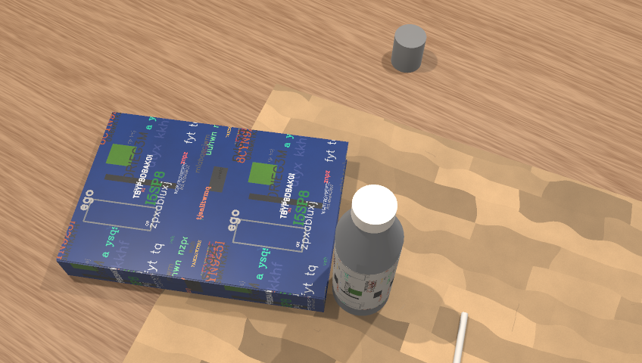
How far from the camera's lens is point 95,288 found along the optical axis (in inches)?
22.26

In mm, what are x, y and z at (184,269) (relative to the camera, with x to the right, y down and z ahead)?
(-111, 72, 539)

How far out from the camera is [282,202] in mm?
571

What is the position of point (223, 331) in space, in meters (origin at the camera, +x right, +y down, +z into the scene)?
(-0.080, 0.124, 0.546)

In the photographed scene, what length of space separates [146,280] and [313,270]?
5.50 inches

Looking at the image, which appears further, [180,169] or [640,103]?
[640,103]

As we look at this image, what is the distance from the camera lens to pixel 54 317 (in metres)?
0.552

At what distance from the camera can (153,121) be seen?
61.3cm

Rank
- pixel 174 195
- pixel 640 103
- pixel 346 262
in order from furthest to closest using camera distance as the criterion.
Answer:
pixel 640 103, pixel 174 195, pixel 346 262

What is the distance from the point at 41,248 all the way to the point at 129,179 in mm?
100

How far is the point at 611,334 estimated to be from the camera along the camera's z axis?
0.547 meters

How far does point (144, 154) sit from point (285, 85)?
6.50 inches

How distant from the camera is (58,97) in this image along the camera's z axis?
668 millimetres

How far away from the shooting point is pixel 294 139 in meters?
0.604

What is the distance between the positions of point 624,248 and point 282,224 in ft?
0.996

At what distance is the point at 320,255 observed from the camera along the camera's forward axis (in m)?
0.546

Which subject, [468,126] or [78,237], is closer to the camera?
[78,237]
